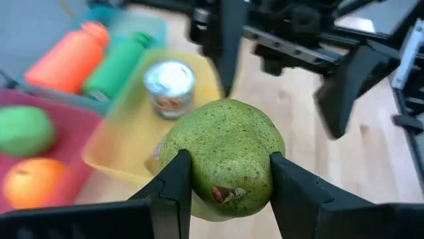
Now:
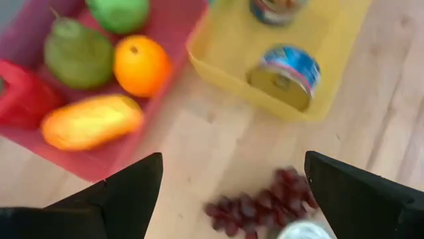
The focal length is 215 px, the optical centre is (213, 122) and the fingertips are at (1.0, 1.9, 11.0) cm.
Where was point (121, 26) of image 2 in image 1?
[21, 151]
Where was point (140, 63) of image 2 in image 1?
[28, 183]
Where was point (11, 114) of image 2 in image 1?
out of view
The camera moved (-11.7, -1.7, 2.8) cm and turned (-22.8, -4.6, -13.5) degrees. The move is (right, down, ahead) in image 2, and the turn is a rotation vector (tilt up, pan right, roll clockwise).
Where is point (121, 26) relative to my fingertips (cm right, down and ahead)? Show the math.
Same point in image 1: (21, 151)
Lens distortion: small
Corrected for the turn = (21, 151) rotated by (22.8, 4.6, 13.5) degrees = (47, 21)
Disparity in x = 47 - 121 = -74 px
Pixels from centre = 47 - 213 = -166 px
Depth = (focal length * move right - pixels from centre * move ahead) / disparity = (215 * (-11.7) - (-166) * 2.8) / (-74) = (-2515.5 - (-464.8)) / (-74) = -2050.7 / (-74) = 27.7 cm
Right of the camera = (x - centre x) * depth / focal length = (121 - 213) * 27.7 / 215 = -11.9 cm
Down from the camera = (y - centre y) * depth / focal length = (26 - 122) * 27.7 / 215 = -12.4 cm
Offset = (right, down, depth) - fingertips = (-11.9, -12.4, 27.7) - (1.0, 1.9, 11.0) = (-12.9, -14.3, 16.7) cm
Is that point where the fingertips would close? no
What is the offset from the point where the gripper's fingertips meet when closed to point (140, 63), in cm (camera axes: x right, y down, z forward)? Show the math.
Same point in image 1: (28, 183)
Lens distortion: small
Corrected for the turn = (28, 183) rotated by (22.8, 4.6, 13.5) degrees = (56, 55)
Disparity in x = 56 - 140 = -84 px
Pixels from centre = 56 - 213 = -157 px
Depth = (focal length * move right - pixels from centre * move ahead) / disparity = (215 * (-11.7) - (-157) * 2.8) / (-84) = (-2515.5 - (-439.6)) / (-84) = -2075.9 / (-84) = 24.7 cm
Right of the camera = (x - centre x) * depth / focal length = (140 - 213) * 24.7 / 215 = -8.4 cm
Down from the camera = (y - centre y) * depth / focal length = (63 - 122) * 24.7 / 215 = -6.8 cm
Offset = (right, down, depth) - fingertips = (-8.4, -6.8, 24.7) - (1.0, 1.9, 11.0) = (-9.4, -8.7, 13.7) cm
Is that point where the fingertips would close? no
